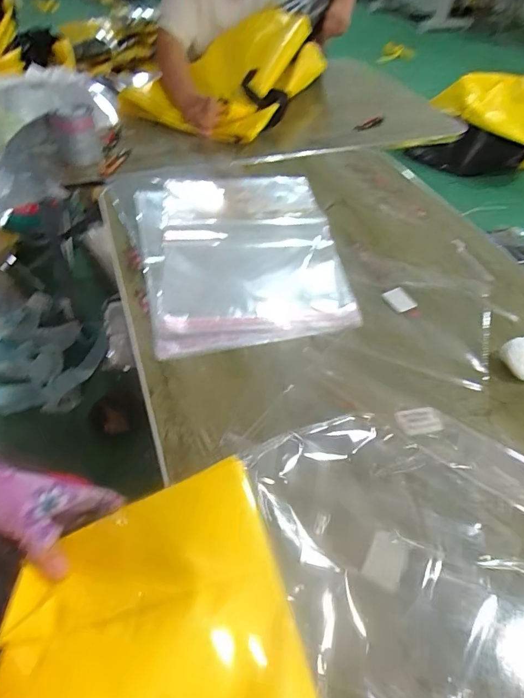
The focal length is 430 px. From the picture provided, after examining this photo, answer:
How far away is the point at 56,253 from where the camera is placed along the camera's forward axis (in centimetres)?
125.4

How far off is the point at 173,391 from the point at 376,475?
9.14 inches

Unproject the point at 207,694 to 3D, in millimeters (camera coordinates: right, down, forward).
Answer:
(-36, 217, 292)

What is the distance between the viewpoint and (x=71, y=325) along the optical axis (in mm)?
1102

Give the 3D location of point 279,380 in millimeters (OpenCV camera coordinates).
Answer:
(20, 35, 516)

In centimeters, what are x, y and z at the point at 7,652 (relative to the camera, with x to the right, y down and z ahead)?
(-16.2, 19.1, 28.5)

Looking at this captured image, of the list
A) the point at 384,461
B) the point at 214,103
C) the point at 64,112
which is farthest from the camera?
the point at 214,103

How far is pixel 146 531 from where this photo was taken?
1.196 ft

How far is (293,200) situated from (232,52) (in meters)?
0.531

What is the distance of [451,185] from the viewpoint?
1.865 meters

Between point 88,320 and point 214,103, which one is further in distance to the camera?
point 88,320

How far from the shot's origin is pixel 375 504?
43.1 cm

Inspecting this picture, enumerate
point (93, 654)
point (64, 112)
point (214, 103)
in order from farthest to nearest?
point (214, 103) > point (64, 112) > point (93, 654)

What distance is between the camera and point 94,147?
80.3 centimetres

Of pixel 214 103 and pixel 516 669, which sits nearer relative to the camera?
pixel 516 669

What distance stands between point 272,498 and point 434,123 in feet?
3.738

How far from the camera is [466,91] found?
6.053 ft

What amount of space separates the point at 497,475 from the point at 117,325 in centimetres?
93.4

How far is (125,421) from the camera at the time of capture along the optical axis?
38.08 inches

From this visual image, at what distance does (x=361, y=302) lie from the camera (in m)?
0.614

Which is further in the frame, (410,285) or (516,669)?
(410,285)

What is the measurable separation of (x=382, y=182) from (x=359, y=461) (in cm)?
59.4

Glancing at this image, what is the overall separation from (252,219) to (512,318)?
414 mm
